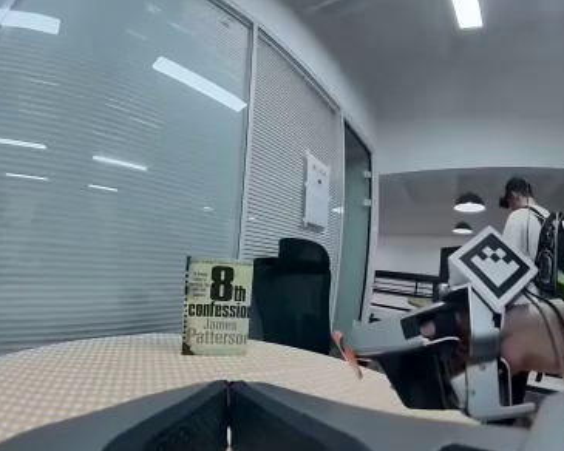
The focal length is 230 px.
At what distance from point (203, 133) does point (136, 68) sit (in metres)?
0.356

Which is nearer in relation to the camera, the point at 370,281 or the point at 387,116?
the point at 370,281

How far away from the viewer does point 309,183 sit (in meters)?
1.547

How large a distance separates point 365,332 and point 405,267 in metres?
3.865

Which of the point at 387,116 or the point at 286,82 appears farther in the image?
the point at 387,116

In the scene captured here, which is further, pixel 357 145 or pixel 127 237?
pixel 357 145

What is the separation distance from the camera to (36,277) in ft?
1.303

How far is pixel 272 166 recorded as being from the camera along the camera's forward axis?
1266 mm

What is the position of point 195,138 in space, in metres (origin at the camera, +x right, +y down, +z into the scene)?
(-0.325, -0.358, 0.878)

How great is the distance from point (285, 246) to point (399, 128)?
2564 millimetres

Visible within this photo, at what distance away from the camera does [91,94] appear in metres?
0.558

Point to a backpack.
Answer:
(544, 247)

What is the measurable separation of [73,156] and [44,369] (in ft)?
1.927

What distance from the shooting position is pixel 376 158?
2.857 meters

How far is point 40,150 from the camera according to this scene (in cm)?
43.4

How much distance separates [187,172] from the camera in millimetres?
841

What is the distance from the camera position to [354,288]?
2593 mm

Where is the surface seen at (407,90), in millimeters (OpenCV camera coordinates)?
(1612, -1702, 2800)
